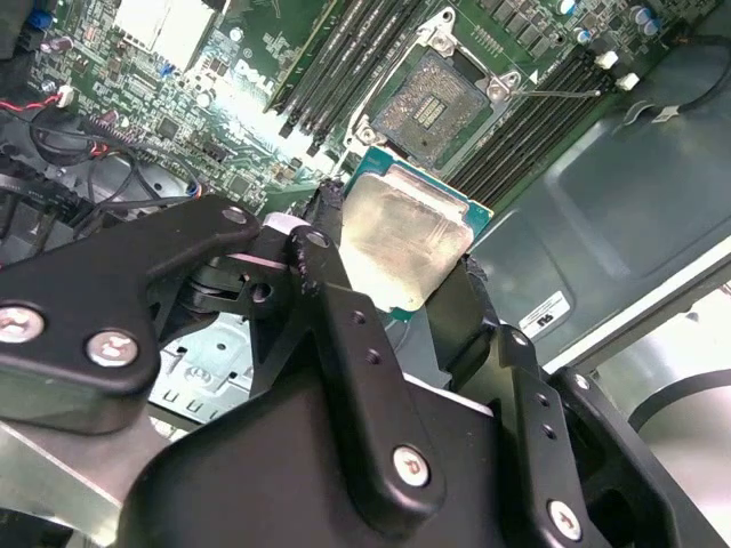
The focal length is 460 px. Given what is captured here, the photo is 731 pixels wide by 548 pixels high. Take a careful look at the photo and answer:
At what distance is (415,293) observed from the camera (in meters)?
0.155

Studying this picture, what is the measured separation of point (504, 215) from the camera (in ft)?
1.074

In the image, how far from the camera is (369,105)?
0.288 m

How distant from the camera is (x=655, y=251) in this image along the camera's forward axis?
210 mm

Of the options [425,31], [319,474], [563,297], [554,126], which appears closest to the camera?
[319,474]

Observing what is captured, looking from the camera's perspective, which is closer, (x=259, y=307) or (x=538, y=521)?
(x=538, y=521)

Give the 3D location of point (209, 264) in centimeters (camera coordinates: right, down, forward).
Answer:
(-3.4, -0.2, 10.1)

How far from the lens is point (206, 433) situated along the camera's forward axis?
0.198 feet

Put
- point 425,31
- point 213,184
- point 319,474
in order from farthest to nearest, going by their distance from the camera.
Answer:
point 213,184 → point 425,31 → point 319,474

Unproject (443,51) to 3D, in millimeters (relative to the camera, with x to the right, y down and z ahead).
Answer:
(48, -131, 269)

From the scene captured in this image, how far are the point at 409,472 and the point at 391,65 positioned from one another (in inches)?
10.34

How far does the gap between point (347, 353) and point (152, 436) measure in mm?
31

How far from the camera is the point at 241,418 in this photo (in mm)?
64

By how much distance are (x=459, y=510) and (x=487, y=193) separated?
0.282 meters

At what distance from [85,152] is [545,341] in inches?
12.24

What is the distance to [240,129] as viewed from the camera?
30.1cm

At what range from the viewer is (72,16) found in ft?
0.862

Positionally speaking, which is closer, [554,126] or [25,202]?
[25,202]

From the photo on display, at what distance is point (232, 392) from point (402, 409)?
11.31 inches

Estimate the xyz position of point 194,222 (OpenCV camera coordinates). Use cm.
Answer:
(-3.5, -1.1, 9.5)

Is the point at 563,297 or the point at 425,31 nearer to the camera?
the point at 563,297

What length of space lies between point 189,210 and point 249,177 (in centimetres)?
23.3

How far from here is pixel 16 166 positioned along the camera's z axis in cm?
25.1
